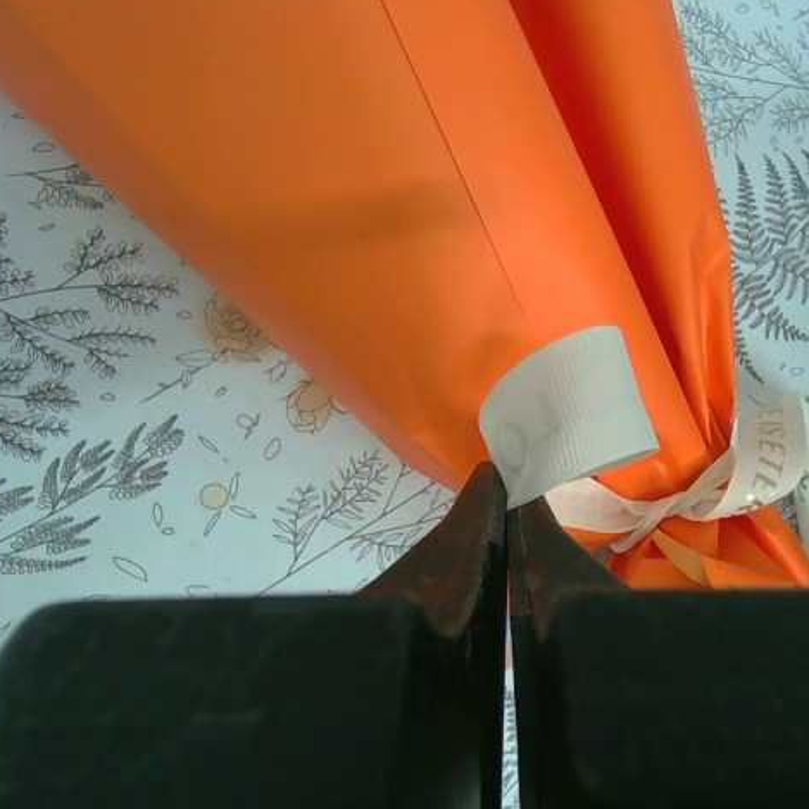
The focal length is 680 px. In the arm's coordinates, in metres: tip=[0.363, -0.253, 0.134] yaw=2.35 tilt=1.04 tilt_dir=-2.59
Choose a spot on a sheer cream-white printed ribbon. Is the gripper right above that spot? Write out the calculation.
Sheer cream-white printed ribbon: pixel (563, 420)
Going straight down, the gripper lands at: (506, 481)
Error right in the image ≈ -0.001 m
Error up in the image ≈ 0.011 m
Image right, in the arm's axes = (cos(yaw), sin(yaw)) = (cos(2.35), sin(2.35)) = (-0.703, 0.711)
Image up, in the arm's axes = (-sin(yaw), cos(yaw)) = (-0.711, -0.703)
Move = error right × image right + error up × image up = -0.001 × (-0.703, 0.711) + 0.011 × (-0.711, -0.703) = (-0.007, -0.008) m
New position = tip + move = (0.363, -0.253) + (-0.007, -0.008) = (0.356, -0.261) m
Length of the move = √((-0.007)² + (-0.008)²) = 0.011 m
Lined up (within 0.02 m)? 0.011 < 0.02, so yes
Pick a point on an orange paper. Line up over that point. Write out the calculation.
Orange paper: pixel (435, 178)
Going straight down, the gripper lands at: (506, 481)
Error right in the image ≈ -0.012 m
Error up in the image ≈ 0.078 m
Image right, in the arm's axes = (cos(yaw), sin(yaw)) = (cos(2.35), sin(2.35)) = (-0.703, 0.711)
Image up, in the arm's axes = (-sin(yaw), cos(yaw)) = (-0.711, -0.703)
Move = error right × image right + error up × image up = -0.012 × (-0.703, 0.711) + 0.078 × (-0.711, -0.703) = (-0.047, -0.063) m
New position = tip + move = (0.363, -0.253) + (-0.047, -0.063) = (0.316, -0.316) m
Length of the move = √((-0.047)² + (-0.063)²) = 0.079 m
Lined up already (within 0.02 m)? 0.079 ≥ 0.02, so no
